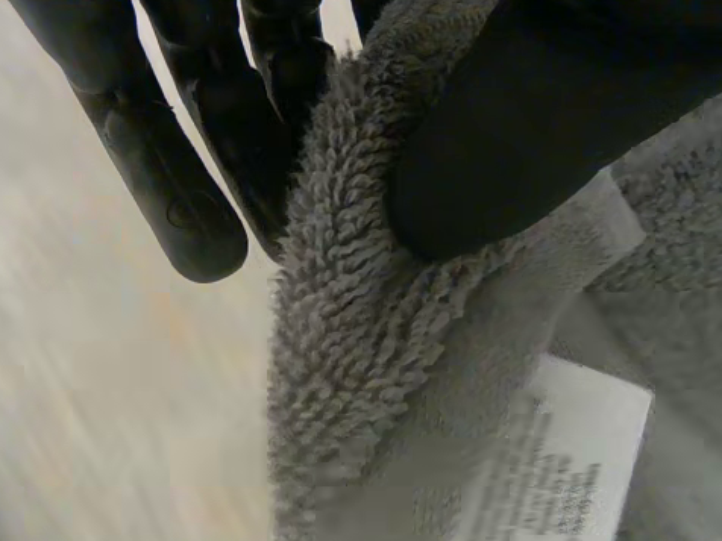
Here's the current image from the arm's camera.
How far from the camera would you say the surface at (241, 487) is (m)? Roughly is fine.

About 0.51m.

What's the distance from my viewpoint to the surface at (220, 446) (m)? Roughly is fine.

About 0.52m.

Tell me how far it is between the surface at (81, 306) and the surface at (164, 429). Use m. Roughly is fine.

About 0.14m.

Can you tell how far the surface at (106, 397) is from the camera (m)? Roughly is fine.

About 0.52m.

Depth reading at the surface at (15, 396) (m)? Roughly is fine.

About 0.54m.

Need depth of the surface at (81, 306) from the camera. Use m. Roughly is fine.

About 0.54m.

